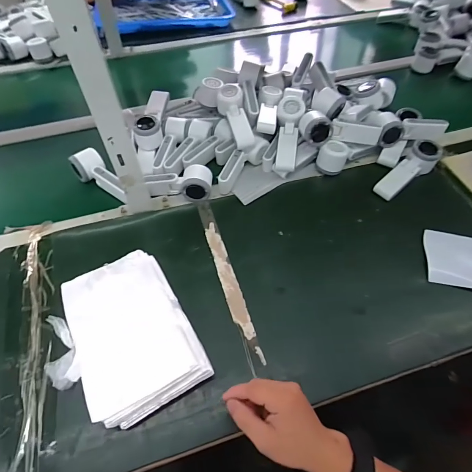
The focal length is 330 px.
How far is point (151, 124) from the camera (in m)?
0.717
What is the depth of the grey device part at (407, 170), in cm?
67.8
